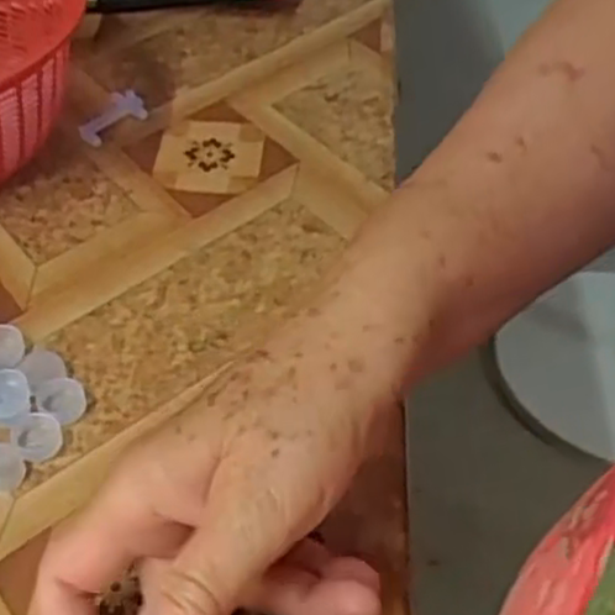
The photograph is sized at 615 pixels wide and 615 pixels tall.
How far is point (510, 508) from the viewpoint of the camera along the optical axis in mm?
1287

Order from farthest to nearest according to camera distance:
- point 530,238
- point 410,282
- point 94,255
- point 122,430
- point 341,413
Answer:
point 94,255, point 122,430, point 530,238, point 410,282, point 341,413

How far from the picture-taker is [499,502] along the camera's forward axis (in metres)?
1.281

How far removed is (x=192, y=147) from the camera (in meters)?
0.537

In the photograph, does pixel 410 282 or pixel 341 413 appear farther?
pixel 410 282

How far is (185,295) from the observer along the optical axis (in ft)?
1.433

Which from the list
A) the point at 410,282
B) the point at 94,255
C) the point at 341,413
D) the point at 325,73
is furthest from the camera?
the point at 325,73

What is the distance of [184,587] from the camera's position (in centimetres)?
24.4

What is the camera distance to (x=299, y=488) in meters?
0.252

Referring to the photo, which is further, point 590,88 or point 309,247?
point 309,247

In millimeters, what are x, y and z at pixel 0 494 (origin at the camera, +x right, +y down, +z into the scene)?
(-122, 74, 344)

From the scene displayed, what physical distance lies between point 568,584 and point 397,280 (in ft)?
0.348

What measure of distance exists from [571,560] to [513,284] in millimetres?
92

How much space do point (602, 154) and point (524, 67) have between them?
4.2 cm

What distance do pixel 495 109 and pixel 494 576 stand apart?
1028 mm

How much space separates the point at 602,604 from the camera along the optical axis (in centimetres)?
26.7

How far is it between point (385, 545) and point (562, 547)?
6.4cm

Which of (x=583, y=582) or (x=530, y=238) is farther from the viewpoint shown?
(x=530, y=238)

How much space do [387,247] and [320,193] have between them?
211 mm

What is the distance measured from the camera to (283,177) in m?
0.508

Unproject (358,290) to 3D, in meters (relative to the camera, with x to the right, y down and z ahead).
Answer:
(0.015, -0.005, 0.284)

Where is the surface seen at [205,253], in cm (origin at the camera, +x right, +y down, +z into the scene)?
(-5.2, -2.7, 45.7)

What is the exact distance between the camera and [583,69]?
331 mm
